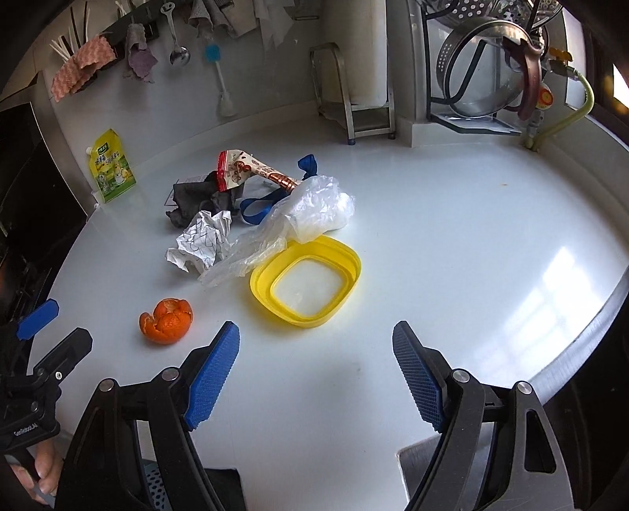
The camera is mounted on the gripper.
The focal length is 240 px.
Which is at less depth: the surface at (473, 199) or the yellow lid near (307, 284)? The yellow lid near (307, 284)
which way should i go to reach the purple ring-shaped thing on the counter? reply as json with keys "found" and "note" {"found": false, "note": "there's no purple ring-shaped thing on the counter, the one there is yellow"}
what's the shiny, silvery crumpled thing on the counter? it looks like a crumpled piece of foil.
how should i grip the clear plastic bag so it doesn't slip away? pinch a bunched-up fold of it firmly and lift slowly, since it's thin and floppy.
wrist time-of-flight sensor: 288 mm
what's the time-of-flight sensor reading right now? 288 mm
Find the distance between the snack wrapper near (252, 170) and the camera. 8.4 inches
